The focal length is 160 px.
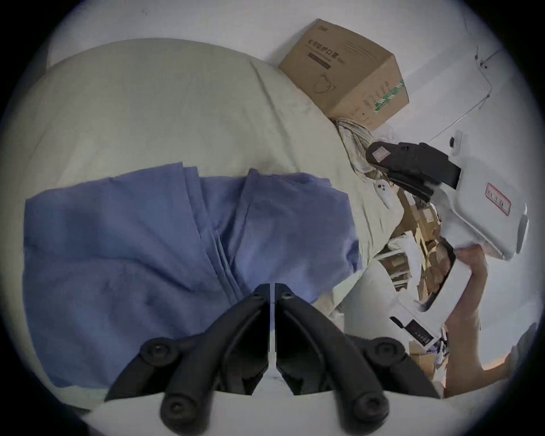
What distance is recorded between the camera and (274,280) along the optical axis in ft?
0.531

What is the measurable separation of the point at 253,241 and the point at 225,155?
12.2cm

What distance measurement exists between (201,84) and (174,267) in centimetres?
36.3

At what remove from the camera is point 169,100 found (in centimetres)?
18.4

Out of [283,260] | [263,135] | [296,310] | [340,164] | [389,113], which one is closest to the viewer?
[296,310]

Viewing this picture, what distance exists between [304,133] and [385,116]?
881mm

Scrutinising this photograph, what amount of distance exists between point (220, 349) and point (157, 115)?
273 mm

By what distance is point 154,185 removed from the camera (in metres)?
0.131

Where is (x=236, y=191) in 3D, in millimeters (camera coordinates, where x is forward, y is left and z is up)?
(181, 42, 31)

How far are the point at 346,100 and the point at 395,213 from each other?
594 mm

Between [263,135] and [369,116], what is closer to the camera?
[263,135]

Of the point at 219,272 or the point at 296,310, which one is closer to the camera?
the point at 296,310

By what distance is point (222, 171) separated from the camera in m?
0.189

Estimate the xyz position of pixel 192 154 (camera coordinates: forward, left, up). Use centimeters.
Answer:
(17.3, 9.9, 7.9)

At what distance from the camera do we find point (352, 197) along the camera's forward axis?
372mm

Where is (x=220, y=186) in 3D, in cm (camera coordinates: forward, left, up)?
(17.3, 5.8, 3.7)

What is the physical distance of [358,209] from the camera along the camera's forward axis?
367 millimetres

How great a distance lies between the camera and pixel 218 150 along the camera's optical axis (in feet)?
0.650

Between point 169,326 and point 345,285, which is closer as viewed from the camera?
point 169,326

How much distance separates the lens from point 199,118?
204 mm

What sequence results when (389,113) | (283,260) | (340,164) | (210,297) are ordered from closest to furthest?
1. (210,297)
2. (283,260)
3. (340,164)
4. (389,113)

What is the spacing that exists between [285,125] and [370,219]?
327 millimetres

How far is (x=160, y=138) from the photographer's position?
0.508 ft
